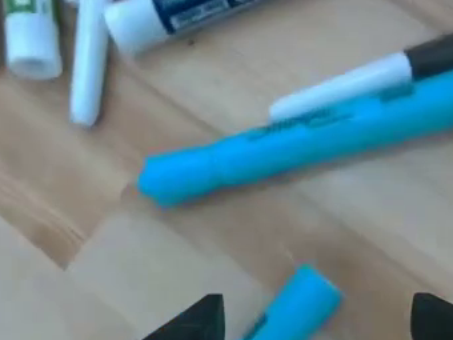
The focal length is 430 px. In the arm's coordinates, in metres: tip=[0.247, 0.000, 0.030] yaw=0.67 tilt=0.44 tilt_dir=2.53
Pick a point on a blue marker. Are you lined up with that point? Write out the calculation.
Blue marker: pixel (416, 110)
Where the gripper would land: (322, 295)
Error right in the image ≈ 0.031 m
Error up in the image ≈ 0.061 m
Image right, in the arm's axes = (cos(yaw), sin(yaw)) = (cos(0.67), sin(0.67)) = (0.784, 0.621)
Image up, in the arm's axes = (-sin(yaw), cos(yaw)) = (-0.621, 0.784)
Move = error right · image right + error up · image up = 0.031 · (0.784, 0.621) + 0.061 · (-0.621, 0.784) = (-0.014, 0.067) m
Target = tip + move = (0.247, 0.000) + (-0.014, 0.067) = (0.233, 0.067) m
Distance to move = √((-0.014)² + 0.067²) = 0.068 m
Lined up (within 0.02 m)? 0.068 ≥ 0.02, so no
